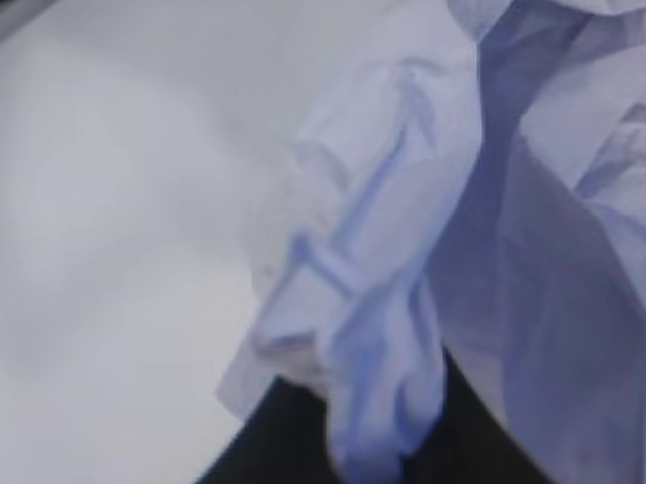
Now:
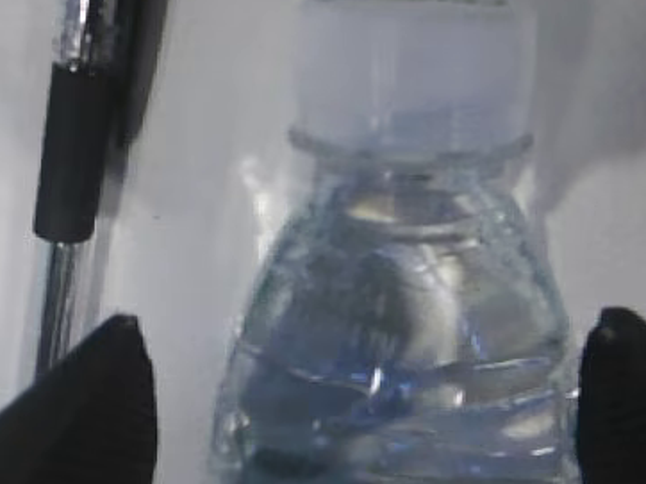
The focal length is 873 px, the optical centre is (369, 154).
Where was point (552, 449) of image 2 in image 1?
out of view
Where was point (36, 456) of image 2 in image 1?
on the gripper
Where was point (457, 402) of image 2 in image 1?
out of view
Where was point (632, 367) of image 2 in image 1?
on the gripper
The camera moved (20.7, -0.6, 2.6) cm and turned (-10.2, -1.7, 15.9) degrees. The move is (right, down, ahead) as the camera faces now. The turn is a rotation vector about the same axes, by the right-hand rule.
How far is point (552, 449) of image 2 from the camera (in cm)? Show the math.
Match in image 1: out of view, so can't triangulate
Depth ≈ 15.0 cm
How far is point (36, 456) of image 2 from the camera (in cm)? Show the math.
Match in image 1: it moves with the camera, so can't triangulate
Depth ≈ 8.3 cm
